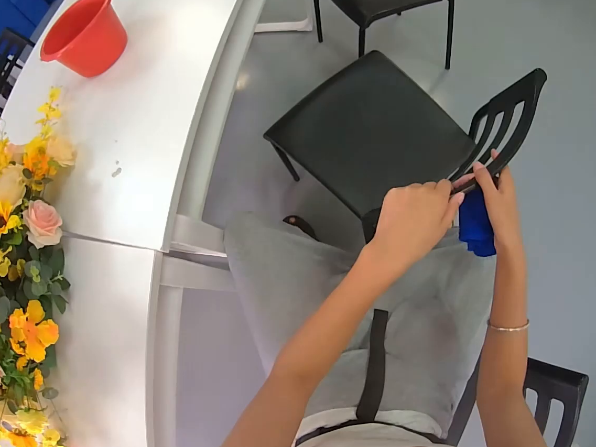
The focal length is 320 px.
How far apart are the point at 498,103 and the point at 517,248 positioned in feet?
1.040

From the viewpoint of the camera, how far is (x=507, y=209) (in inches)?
13.57

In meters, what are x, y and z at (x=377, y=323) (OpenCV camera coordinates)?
(0.164, 0.210, 0.639)

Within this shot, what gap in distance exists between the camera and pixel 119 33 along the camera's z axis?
1.673 ft

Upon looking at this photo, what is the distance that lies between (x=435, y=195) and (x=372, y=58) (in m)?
0.592

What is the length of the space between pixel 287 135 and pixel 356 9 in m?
0.506

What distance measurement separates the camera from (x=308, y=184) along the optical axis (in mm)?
1197

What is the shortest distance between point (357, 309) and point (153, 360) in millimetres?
330

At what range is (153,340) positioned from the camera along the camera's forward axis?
44.5 centimetres

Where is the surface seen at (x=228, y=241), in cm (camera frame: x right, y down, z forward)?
(-14.8, 3.9, 67.8)

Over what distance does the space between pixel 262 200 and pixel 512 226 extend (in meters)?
0.933

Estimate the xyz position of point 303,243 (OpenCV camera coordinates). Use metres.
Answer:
(0.014, 0.048, 0.783)

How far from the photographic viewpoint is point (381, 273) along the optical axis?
0.346 metres

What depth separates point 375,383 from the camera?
0.472 meters

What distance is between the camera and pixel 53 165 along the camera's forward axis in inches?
17.83

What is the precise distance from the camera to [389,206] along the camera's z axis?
36.4 cm

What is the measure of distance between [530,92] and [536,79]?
0.025 metres

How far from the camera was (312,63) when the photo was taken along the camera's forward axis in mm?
1259
